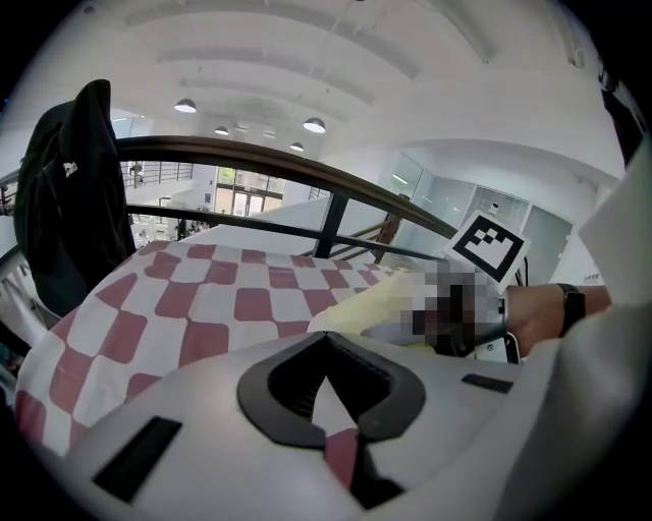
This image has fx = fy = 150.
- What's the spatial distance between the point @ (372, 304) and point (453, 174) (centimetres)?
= 429
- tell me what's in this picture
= a fisheye view of a table with a red and white checkered cover, a pale yellow item and someone's arm on the right, and a black jacket and a railing behind it in a bright white building.
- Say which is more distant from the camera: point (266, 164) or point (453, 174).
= point (453, 174)
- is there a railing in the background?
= yes, there's a dark railing running behind the table.
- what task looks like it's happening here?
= handling a pale yellow item on a table
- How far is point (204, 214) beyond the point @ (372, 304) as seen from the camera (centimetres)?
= 22
